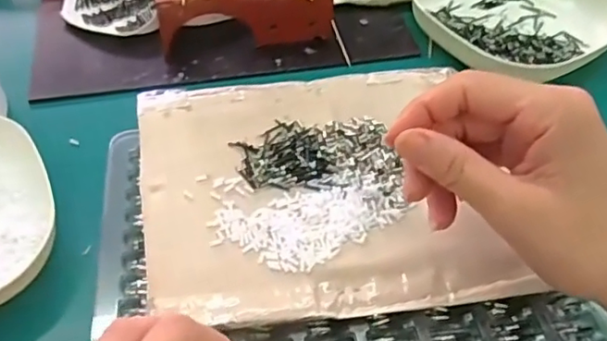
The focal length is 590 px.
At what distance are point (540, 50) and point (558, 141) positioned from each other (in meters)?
0.247

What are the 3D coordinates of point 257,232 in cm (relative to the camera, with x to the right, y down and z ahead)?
(-2.5, 3.4, 32.2)

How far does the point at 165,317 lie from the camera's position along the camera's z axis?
0.234 meters

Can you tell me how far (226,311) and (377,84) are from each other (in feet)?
0.646

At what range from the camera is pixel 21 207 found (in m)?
0.349

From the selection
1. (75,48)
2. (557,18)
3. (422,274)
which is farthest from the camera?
(557,18)

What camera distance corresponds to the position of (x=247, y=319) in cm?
28.9

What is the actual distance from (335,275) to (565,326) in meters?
0.121

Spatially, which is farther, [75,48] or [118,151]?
[75,48]

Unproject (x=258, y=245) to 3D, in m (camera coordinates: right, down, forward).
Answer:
(-0.024, 0.040, 0.316)

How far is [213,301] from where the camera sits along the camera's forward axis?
296mm

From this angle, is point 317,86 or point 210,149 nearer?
point 210,149

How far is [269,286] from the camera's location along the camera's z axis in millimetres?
303

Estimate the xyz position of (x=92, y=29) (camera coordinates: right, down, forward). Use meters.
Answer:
(-0.171, -0.115, 0.462)

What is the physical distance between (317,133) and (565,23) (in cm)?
25.2

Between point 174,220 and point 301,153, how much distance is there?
0.086 meters

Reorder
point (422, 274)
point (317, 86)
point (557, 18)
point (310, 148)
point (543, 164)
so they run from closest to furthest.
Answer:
point (543, 164) < point (422, 274) < point (310, 148) < point (317, 86) < point (557, 18)

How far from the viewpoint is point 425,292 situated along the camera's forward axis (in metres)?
0.308

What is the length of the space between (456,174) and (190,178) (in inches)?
6.08

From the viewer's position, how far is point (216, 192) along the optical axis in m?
0.339

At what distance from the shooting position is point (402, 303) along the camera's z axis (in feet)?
1.000

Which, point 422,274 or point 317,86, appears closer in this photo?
point 422,274

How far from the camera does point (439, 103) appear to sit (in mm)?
272
